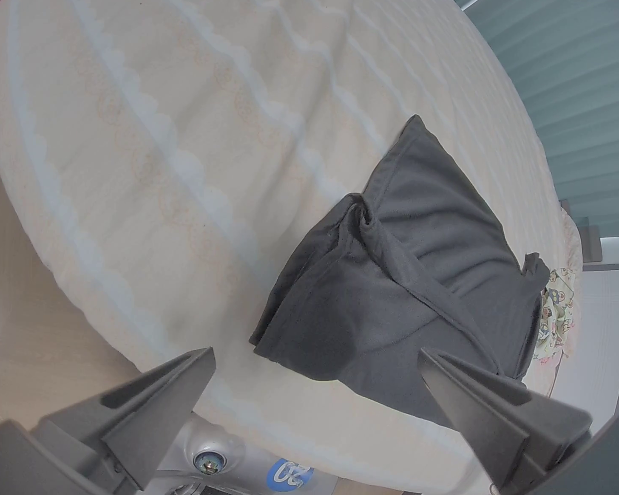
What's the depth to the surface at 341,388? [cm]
Maybe 15.5 cm.
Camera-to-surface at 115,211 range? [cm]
Approximately 10.1 cm.
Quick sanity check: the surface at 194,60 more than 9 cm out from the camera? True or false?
true
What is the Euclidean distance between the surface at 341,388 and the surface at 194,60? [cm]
They're about 27.4 cm apart.
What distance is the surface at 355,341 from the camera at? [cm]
Roughly 15.6 cm from the viewpoint.
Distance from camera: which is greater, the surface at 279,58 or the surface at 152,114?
The surface at 279,58, by depth.
